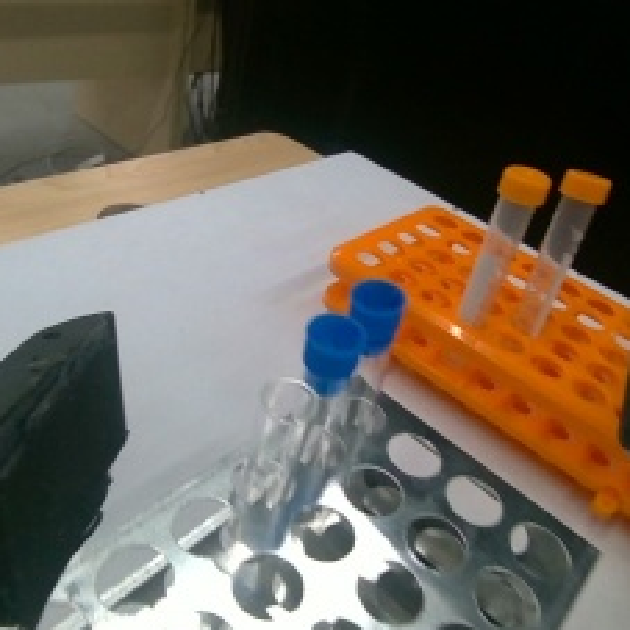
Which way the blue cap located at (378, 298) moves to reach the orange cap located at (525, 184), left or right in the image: right.
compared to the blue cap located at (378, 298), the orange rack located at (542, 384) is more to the right in this shot.
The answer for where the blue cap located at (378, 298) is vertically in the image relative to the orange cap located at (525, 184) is down.
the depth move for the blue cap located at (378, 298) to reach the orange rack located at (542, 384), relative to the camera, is farther
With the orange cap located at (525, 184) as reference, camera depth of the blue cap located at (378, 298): closer.
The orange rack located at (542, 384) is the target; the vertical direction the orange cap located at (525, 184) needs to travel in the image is down.
